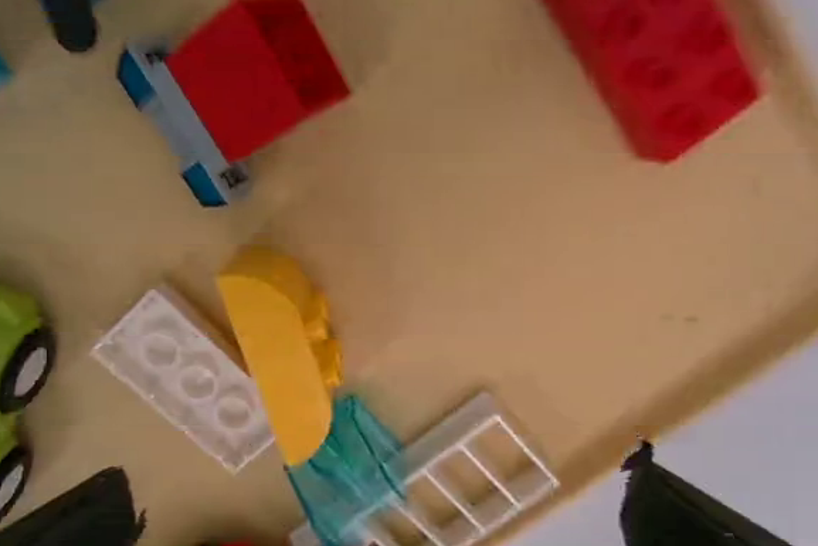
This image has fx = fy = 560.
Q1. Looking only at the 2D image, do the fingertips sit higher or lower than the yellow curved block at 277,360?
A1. lower

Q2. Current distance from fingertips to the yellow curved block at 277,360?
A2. 75 millimeters

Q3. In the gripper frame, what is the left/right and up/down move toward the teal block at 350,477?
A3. 9 millimeters left, then 65 millimeters down

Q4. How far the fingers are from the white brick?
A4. 109 millimeters

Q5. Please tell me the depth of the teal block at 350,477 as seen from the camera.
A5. 187 millimeters

